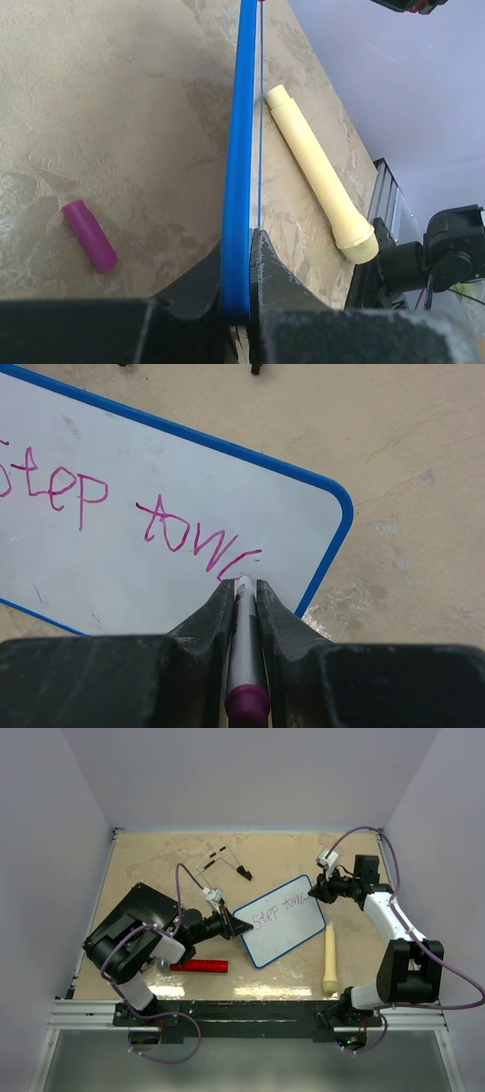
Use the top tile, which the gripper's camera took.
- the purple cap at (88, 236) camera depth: 18.3 centimeters
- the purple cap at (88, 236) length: 4.2 centimeters
